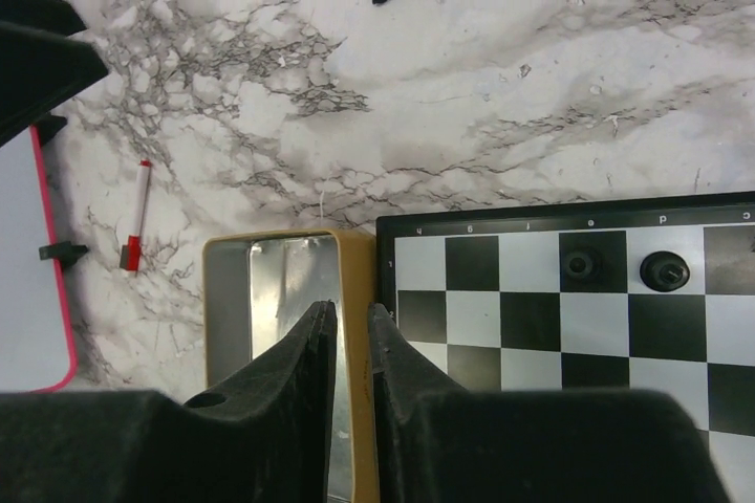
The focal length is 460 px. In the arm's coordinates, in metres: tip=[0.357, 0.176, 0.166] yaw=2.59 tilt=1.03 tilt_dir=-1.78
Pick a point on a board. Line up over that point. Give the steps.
Board: at (516, 327)
Going straight down, the gripper lands at: (467, 299)
Offset right in the picture: about 0.027 m
Offset up in the picture: about -0.015 m
Picture right, in the arm's axes = (cos(yaw), sin(yaw)) = (cos(2.59), sin(2.59)) = (-0.852, 0.524)
Picture up, in the arm's axes = (-sin(yaw), cos(yaw)) = (-0.524, -0.852)
Move = offset right * picture right + offset up * picture up = 0.027 * (-0.852, 0.524) + (-0.015) * (-0.524, -0.852) = (-0.015, 0.027) m
Goal = tip + move = (0.357, 0.176) + (-0.015, 0.027) = (0.342, 0.203) m
Distance to move = sqrt((-0.015)^2 + 0.027^2) = 0.031 m
Lined up before the move (within 0.02 m)? 0.031 >= 0.02, so no
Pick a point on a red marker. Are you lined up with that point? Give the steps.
Red marker: at (130, 254)
Going straight down, the gripper lands at: (467, 299)
Offset right in the picture: about -0.324 m
Offset up in the picture: about 0.039 m
Picture right, in the arm's axes = (cos(yaw), sin(yaw)) = (cos(2.59), sin(2.59)) = (-0.852, 0.524)
Picture up, in the arm's axes = (-sin(yaw), cos(yaw)) = (-0.524, -0.852)
Move = offset right * picture right + offset up * picture up = -0.324 * (-0.852, 0.524) + 0.039 * (-0.524, -0.852) = (0.256, -0.203) m
Goal = tip + move = (0.357, 0.176) + (0.256, -0.203) = (0.613, -0.027) m
Distance to move = sqrt(0.256^2 + (-0.203)^2) = 0.327 m
Lined up (within 0.02 m)? 0.327 >= 0.02, so no
